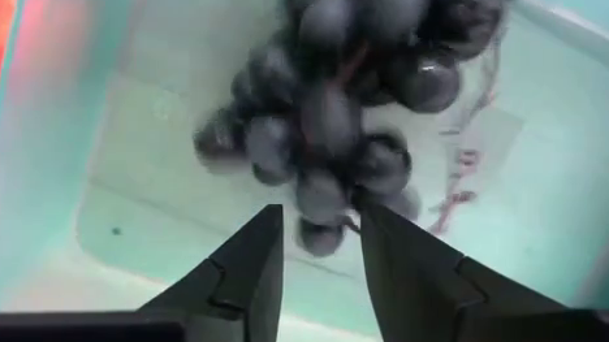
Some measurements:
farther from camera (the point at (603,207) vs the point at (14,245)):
The point at (603,207).
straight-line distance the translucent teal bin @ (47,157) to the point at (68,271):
5.1cm.
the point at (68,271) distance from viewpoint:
18.1cm.
